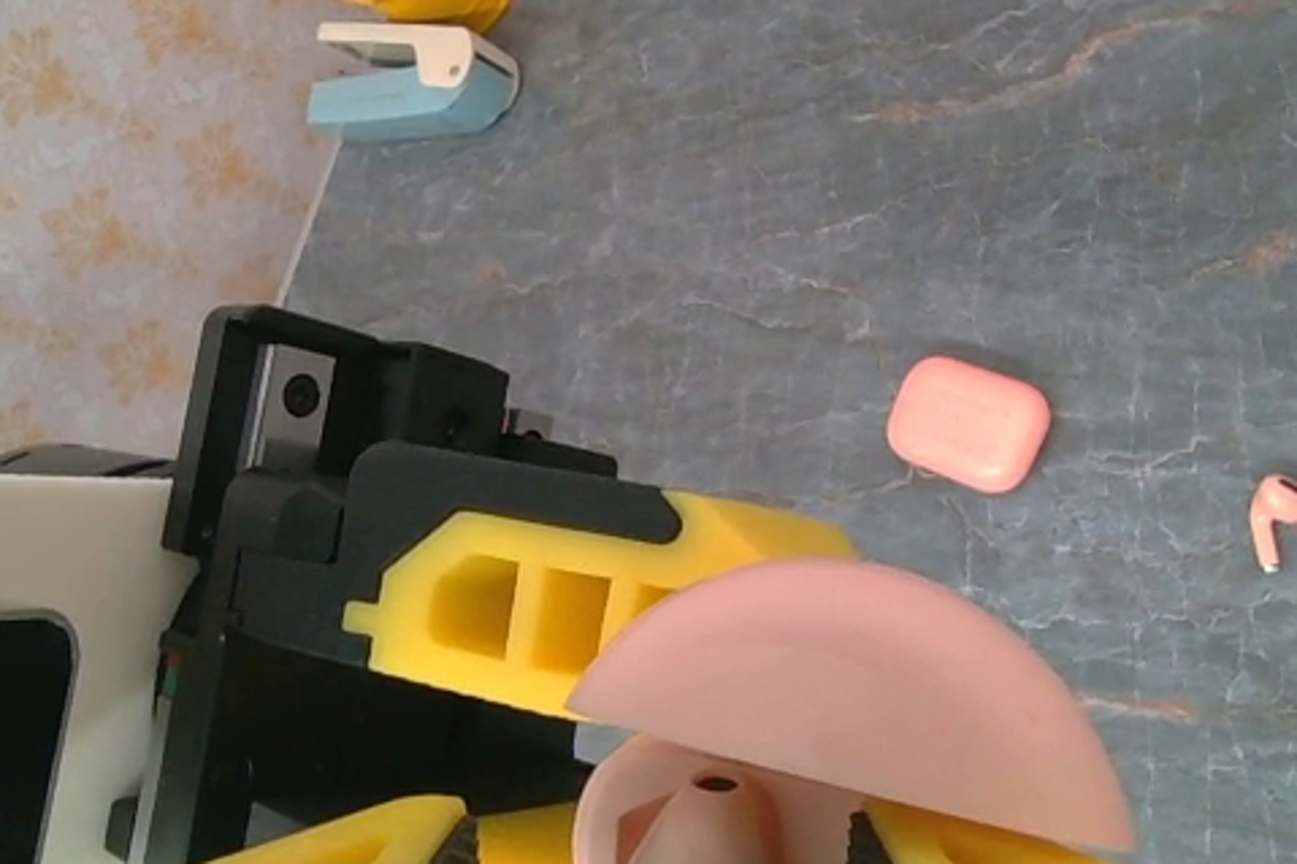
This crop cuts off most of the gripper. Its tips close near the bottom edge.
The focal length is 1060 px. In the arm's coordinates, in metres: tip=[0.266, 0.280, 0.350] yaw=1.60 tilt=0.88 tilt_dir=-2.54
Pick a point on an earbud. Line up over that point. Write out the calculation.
Earbud: pixel (1282, 502)
Spot straight below the gripper: (662, 844)
Offset right in the picture ≈ 0.038 m
Offset up in the picture ≈ 0.081 m
Picture right, in the arm's axes = (cos(yaw), sin(yaw)) = (cos(1.60), sin(1.60)) = (-0.029, 1.000)
Picture up, in the arm's axes = (-sin(yaw), cos(yaw)) = (-1.000, -0.029)
Move = offset right * picture right + offset up * picture up = 0.038 * (-0.029, 1.000) + 0.081 * (-1.000, -0.029) = (-0.082, 0.036) m
Target = tip + move = (0.266, 0.280) + (-0.082, 0.036) = (0.184, 0.316) m
Distance to move = sqrt((-0.082)^2 + 0.036^2) = 0.090 m
Lined up before moving (within 0.02 m)? 0.090 >= 0.02, so no
